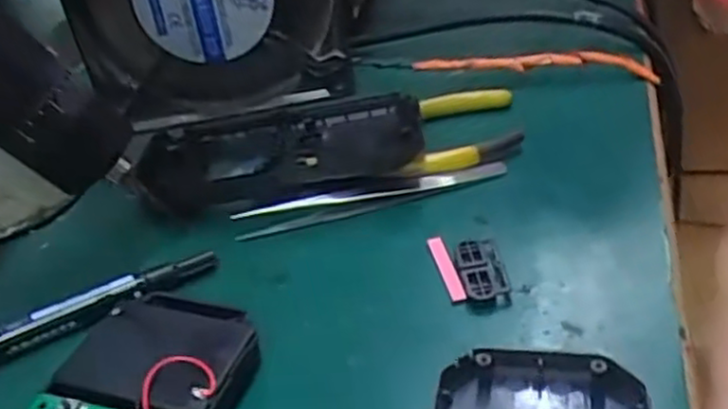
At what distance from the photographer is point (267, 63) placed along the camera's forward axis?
0.35 meters

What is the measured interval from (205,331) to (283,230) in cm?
6.4

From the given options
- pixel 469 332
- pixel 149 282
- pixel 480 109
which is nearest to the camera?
pixel 469 332

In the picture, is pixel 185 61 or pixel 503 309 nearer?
pixel 503 309

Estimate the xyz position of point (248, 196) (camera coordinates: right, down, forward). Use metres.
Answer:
(-0.044, -0.003, 0.279)

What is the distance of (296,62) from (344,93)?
28mm

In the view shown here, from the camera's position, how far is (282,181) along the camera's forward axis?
27.8 cm

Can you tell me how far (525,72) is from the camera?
33.7 cm

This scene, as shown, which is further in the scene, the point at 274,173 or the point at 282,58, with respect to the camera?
the point at 282,58

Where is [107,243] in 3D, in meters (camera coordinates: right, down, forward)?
(-0.101, 0.016, 0.291)

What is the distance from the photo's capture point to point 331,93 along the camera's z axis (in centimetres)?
35.6

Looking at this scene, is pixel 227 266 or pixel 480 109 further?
pixel 480 109

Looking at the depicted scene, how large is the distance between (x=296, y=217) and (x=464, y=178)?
6.9 cm

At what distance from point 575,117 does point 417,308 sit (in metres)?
0.14

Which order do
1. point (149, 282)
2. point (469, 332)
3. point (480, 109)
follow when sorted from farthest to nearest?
1. point (480, 109)
2. point (149, 282)
3. point (469, 332)

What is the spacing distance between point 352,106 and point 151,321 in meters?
0.14

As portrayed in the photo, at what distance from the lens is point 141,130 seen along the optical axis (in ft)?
1.15

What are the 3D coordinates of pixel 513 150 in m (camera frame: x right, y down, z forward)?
(0.061, -0.022, 0.298)

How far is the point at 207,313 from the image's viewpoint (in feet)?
0.75

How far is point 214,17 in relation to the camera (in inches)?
12.75

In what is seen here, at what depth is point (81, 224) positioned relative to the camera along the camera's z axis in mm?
296

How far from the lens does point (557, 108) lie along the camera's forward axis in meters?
0.33

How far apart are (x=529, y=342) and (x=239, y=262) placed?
0.11 m
